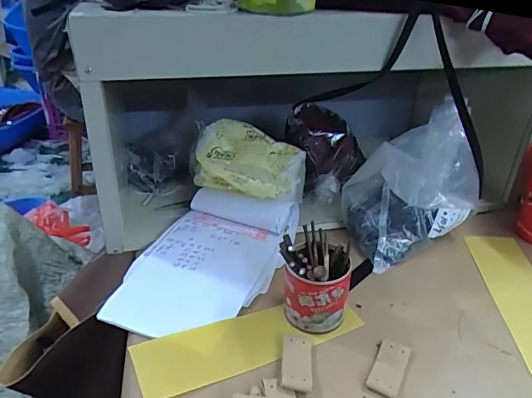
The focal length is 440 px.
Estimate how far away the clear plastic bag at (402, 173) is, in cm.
55.1
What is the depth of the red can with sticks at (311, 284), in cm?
44.5
